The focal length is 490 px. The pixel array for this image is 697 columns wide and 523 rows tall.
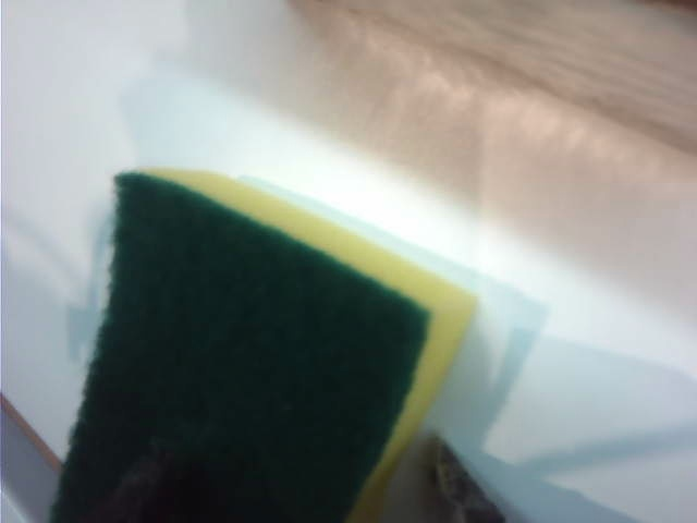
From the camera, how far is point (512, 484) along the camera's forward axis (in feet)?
0.318

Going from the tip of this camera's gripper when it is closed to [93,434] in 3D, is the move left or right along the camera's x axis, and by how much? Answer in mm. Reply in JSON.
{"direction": "left", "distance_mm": 51}

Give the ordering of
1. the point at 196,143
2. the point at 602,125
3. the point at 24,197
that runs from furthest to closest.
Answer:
the point at 24,197
the point at 196,143
the point at 602,125

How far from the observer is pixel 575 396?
0.090 meters

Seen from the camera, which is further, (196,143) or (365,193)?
(196,143)

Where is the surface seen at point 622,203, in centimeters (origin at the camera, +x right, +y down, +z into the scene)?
(4.4, -0.9, 8.3)

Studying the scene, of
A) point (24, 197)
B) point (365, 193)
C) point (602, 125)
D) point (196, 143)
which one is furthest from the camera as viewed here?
point (24, 197)

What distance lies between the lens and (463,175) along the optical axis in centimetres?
9.5

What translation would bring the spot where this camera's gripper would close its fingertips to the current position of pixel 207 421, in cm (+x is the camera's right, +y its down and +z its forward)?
(-2.1, -0.5, 0.4)

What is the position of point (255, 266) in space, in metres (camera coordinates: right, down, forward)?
(-0.018, 0.001, 0.089)

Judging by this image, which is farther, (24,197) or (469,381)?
(24,197)

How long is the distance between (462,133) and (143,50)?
8.9 cm

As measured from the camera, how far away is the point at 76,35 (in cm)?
14.2

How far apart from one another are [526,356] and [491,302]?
1.2 cm

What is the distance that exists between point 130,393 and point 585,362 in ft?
0.303

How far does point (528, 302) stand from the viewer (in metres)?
0.092

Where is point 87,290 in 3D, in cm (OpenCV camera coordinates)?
(-8.2, 0.9, 15.2)

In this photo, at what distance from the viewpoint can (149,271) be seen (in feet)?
0.330

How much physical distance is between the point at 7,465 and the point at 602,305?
0.230m

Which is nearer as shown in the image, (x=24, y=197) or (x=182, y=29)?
(x=182, y=29)

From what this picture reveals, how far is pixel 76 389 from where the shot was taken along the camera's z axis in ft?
0.528

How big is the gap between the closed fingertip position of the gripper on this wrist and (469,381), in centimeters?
3.4

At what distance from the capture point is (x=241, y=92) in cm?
11.7

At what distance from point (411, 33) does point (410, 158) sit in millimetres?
23

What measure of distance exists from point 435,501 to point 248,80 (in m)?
0.102

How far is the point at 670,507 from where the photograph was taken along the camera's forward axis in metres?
0.084

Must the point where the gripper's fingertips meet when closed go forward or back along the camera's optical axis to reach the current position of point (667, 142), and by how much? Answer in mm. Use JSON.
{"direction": "back", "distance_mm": 17}
